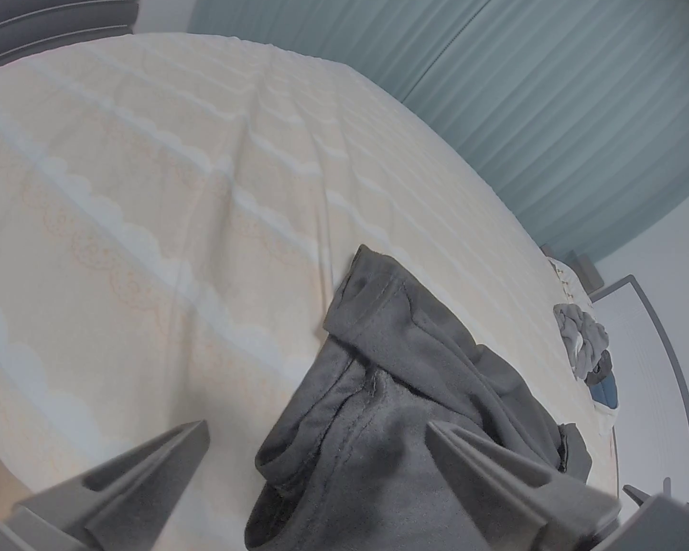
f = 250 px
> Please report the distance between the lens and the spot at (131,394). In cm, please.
~6.6 centimeters
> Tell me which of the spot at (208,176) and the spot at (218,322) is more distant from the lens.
the spot at (208,176)
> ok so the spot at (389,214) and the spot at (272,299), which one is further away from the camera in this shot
the spot at (389,214)
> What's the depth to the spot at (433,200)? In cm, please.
~37.4 centimeters
